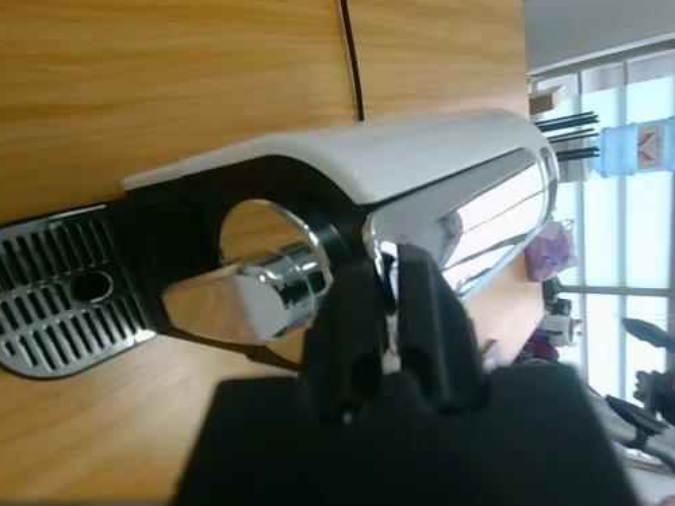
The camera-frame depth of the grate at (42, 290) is 22.4 cm.
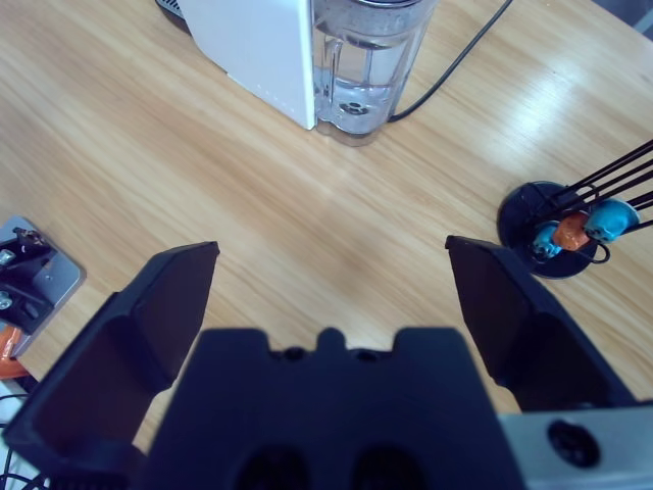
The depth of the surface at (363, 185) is 34.3 cm.
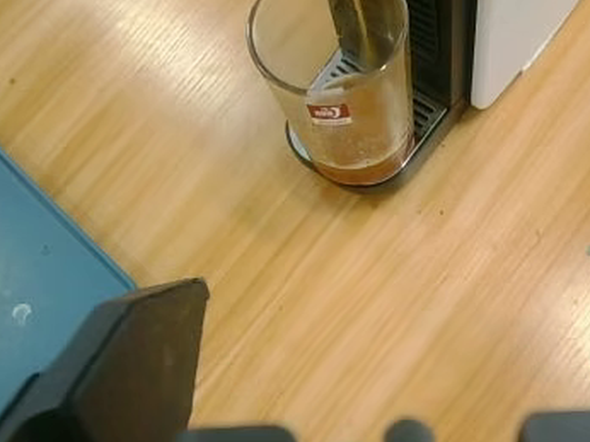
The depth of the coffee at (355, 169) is 28.7 cm.
